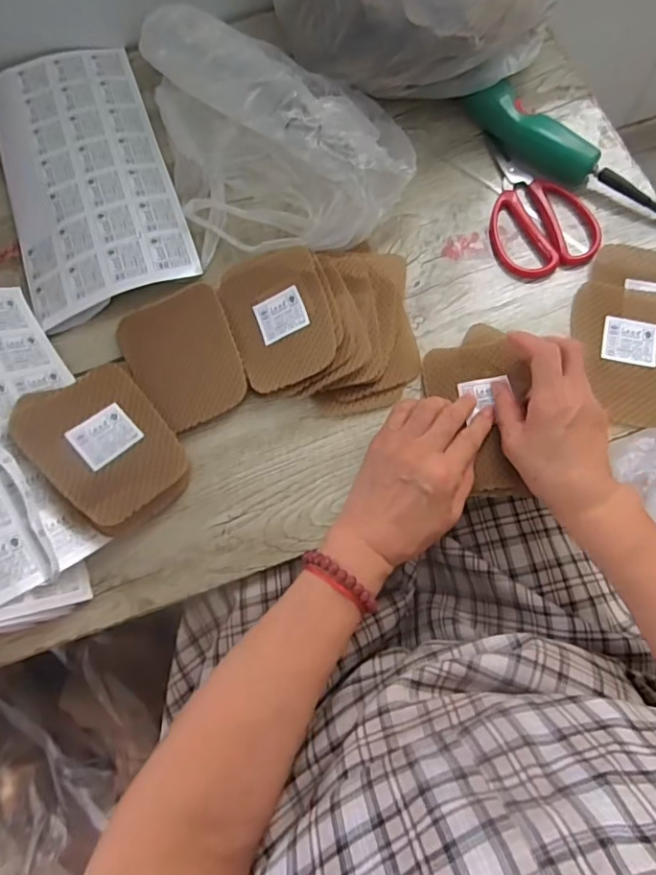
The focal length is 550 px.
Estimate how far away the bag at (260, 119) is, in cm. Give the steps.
Edges: (168, 141), (411, 141)
Actual span ≈ 23.4 cm
Apparent span = 411 - 168 = 243 px
Distance from the camera = focal length · actual span / apparent span = 550 · 23.4 / 243 = 53.0 cm
